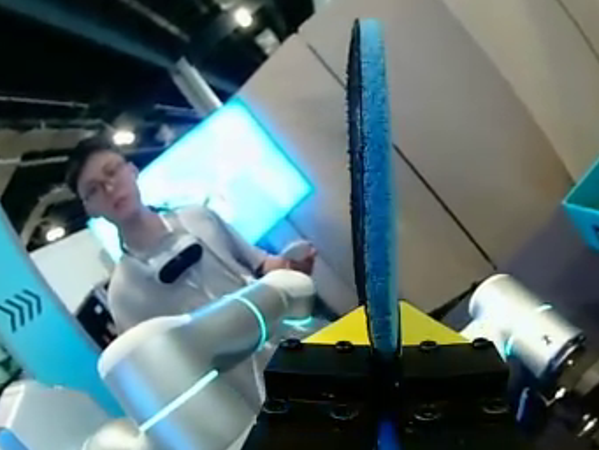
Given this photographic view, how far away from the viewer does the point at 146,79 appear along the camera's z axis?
18.353 feet

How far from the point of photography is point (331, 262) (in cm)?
215.1

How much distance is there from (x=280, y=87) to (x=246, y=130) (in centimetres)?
31.0

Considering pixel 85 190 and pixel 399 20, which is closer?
pixel 85 190

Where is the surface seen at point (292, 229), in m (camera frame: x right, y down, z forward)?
(-0.041, 0.026, 2.138)

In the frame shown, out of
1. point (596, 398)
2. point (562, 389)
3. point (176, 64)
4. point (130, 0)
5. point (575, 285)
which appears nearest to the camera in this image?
point (596, 398)

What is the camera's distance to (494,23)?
4.885ft

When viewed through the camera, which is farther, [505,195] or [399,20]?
[505,195]

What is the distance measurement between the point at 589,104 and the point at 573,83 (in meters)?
0.174

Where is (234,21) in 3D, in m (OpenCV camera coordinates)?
(-1.259, -3.316, 5.539)

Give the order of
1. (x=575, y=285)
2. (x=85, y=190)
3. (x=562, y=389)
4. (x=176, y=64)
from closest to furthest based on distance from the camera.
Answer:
(x=562, y=389)
(x=575, y=285)
(x=85, y=190)
(x=176, y=64)

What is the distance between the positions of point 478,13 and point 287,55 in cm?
104.3

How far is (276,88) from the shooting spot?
191.9 centimetres

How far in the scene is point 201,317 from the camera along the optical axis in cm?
47.2

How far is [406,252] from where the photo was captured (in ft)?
6.784

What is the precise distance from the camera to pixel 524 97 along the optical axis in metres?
1.533

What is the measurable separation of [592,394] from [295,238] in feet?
6.137

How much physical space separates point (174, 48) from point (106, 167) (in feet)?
17.573

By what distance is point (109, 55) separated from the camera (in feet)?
14.908

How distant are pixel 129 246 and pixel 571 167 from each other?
2.077m

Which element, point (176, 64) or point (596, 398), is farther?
point (176, 64)

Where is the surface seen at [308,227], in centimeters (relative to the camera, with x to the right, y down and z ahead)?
(4.9, 1.5, 210.7)

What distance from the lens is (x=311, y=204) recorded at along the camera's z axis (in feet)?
6.760
